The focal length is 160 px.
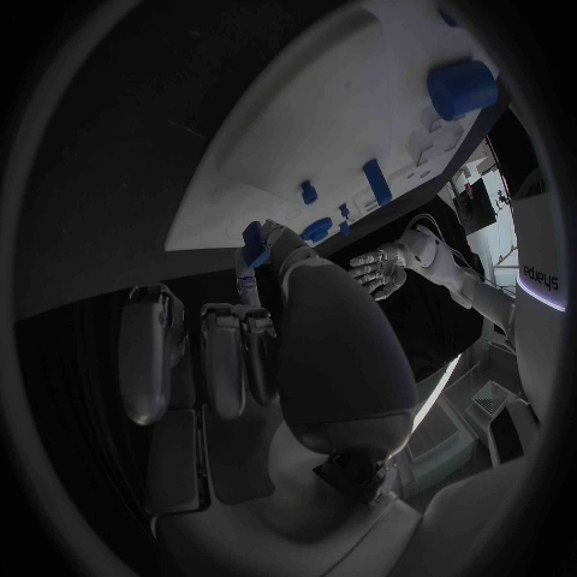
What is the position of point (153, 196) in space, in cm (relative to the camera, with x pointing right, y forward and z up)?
(-9.4, 8.8, 5.4)

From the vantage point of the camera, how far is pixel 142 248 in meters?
0.13

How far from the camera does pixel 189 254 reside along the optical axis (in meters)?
0.20

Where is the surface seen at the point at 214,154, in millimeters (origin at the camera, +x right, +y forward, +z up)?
(-43, 82, 67)

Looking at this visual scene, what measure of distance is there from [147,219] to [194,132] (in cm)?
7.5

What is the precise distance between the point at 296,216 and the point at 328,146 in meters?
0.14

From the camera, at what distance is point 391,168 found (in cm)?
17.9

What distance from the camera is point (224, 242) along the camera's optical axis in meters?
0.21

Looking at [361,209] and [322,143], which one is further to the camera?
[361,209]

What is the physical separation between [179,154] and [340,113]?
0.10 metres

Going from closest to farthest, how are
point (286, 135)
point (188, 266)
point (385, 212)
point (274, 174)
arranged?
point (286, 135) → point (274, 174) → point (188, 266) → point (385, 212)

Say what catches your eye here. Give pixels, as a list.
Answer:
- small blue peg (256, 244)

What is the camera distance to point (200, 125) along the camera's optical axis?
6.5 centimetres

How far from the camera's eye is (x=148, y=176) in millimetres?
72

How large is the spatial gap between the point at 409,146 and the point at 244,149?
19.6cm

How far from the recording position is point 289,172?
110mm

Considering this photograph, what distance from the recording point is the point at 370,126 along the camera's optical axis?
0.09 meters
